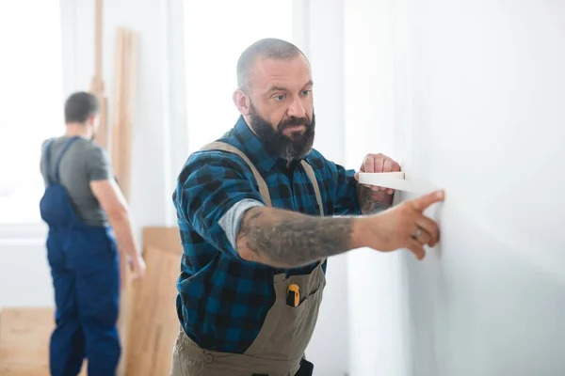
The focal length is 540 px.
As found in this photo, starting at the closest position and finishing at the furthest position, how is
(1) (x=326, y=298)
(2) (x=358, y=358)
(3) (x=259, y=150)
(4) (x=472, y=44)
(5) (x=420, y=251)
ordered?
(4) (x=472, y=44) → (5) (x=420, y=251) → (3) (x=259, y=150) → (2) (x=358, y=358) → (1) (x=326, y=298)

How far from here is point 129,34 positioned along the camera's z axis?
290 cm

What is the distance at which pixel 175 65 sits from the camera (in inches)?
116

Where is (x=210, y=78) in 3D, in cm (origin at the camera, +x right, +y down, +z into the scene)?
(-40, -61, 298)

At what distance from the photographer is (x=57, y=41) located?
3180mm

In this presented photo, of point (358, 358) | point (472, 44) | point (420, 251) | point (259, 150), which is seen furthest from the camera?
point (358, 358)

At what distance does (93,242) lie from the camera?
2434mm

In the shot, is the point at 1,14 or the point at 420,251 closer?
the point at 420,251

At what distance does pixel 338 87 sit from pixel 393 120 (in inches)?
68.7

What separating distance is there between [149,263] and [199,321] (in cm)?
178

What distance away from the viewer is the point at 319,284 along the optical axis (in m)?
1.34

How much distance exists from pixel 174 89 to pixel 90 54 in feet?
1.69

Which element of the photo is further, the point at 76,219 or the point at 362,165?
the point at 76,219

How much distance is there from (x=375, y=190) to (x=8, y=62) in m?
2.84

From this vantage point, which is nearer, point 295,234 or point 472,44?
point 472,44

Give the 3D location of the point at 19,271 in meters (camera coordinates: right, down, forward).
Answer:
(-1.50, 0.48, 3.08)

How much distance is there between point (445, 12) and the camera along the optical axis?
30.2 inches

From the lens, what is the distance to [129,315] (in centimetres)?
286

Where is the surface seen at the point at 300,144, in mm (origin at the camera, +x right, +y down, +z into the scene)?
(40, -94, 1164)

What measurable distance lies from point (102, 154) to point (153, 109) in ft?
2.02

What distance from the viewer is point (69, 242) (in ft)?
7.91

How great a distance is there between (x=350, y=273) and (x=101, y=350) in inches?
48.0

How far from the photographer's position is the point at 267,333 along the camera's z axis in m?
1.19
